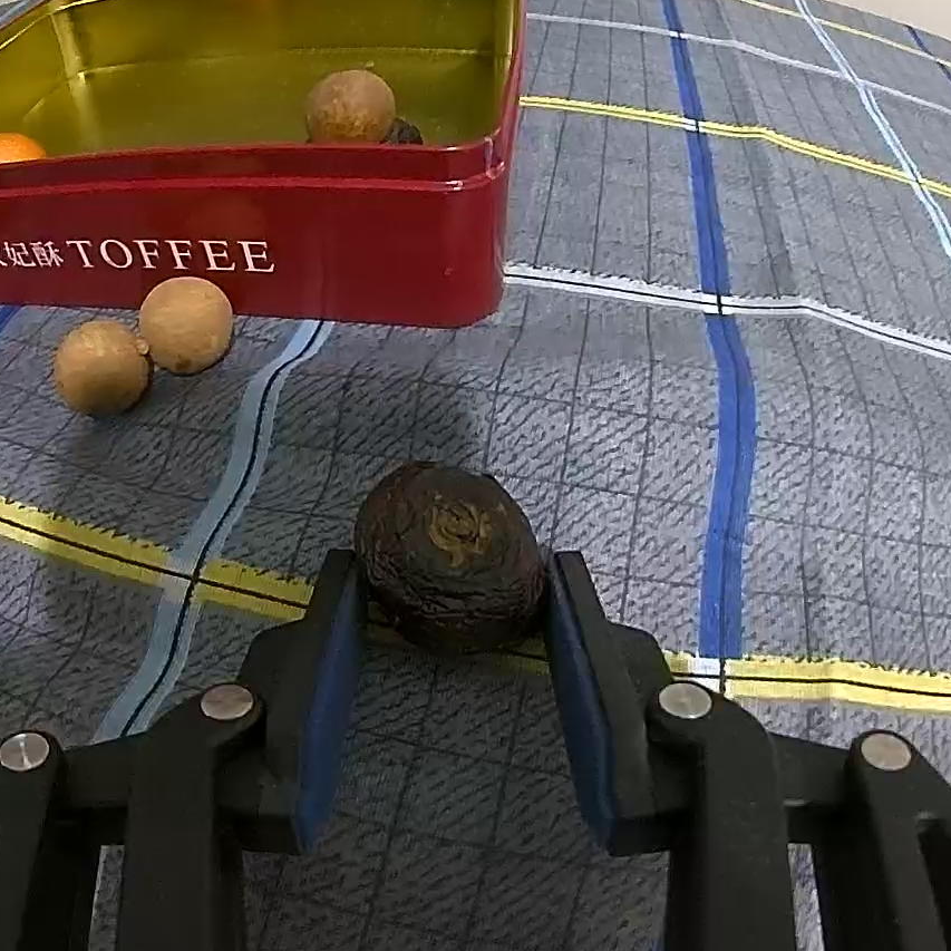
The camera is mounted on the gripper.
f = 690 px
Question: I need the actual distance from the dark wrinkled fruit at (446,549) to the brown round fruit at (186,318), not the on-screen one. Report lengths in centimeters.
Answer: 8.4 centimeters.

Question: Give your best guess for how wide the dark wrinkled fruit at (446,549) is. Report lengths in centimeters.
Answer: 3.0 centimeters.

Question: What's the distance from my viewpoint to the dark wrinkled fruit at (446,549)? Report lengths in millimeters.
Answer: 111 millimeters.

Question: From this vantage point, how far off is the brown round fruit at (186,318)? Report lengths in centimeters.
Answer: 15.0 centimeters.

